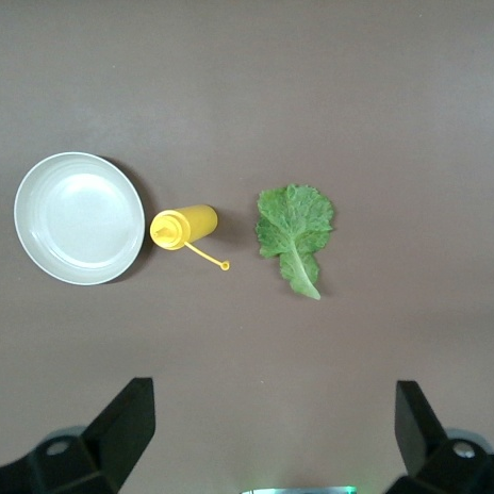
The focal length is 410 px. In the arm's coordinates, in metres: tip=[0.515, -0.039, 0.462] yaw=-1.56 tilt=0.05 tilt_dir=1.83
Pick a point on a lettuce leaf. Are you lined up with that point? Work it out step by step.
Lettuce leaf: at (295, 232)
Where the gripper would land: (311, 241)
Offset right in the image ≈ -0.022 m
Offset up in the image ≈ 0.014 m
Image right, in the arm's axes = (cos(yaw), sin(yaw)) = (cos(-1.56), sin(-1.56)) = (0.011, -1.000)
Image up, in the arm's axes = (-sin(yaw), cos(yaw)) = (1.000, 0.011)
Move = offset right * image right + offset up * image up = -0.022 * (0.011, -1.000) + 0.014 * (1.000, 0.011) = (0.014, 0.022) m
Target = tip + move = (0.515, -0.039) + (0.014, 0.022) = (0.529, -0.017) m
Distance to move = sqrt(0.014^2 + 0.022^2) = 0.026 m
Lined up (within 0.02 m)? 0.026 >= 0.02, so no
